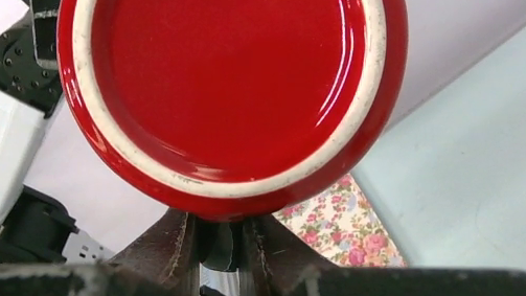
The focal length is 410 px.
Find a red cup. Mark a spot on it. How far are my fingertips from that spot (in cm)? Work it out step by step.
Where the fingertips would meet: pixel (220, 190), depth ≈ 14.9 cm
Red cup: pixel (232, 36), depth ≈ 10.5 cm
Forward = object depth − fingertip depth = 10.5 − 14.9 = -4.4 cm
Right of the fingertips ≈ 0.3 cm
Down from the fingertips ≈ -4.4 cm
Straight-line distance = √(forward² + right² + down²) = √((-4.4)² + 0.3² + (-4.4)²) = 6.2 cm
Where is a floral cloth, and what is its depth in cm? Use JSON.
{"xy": [337, 222], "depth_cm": 66.3}
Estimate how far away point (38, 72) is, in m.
0.300
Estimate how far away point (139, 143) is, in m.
0.102
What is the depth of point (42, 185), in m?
0.788
